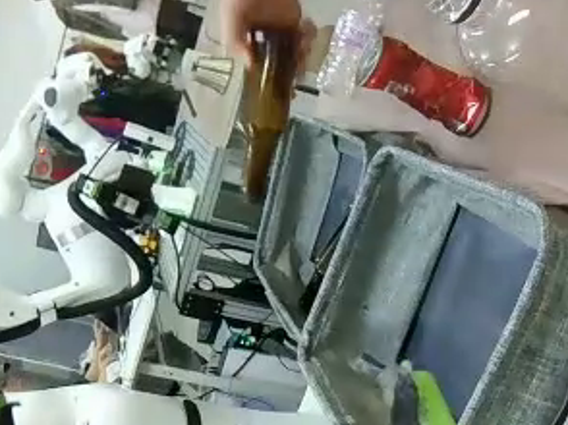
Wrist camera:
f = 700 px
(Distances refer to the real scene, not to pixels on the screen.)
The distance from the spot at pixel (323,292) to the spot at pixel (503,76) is 38 centimetres.
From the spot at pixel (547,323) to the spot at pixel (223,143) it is 222 centimetres.
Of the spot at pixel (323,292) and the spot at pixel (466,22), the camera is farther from the spot at pixel (323,292).
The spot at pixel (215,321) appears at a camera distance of 260 centimetres.
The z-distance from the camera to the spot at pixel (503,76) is 32 centimetres.
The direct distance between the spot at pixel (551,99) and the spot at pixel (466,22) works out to 6 centimetres.
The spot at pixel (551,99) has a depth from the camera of 32 centimetres.
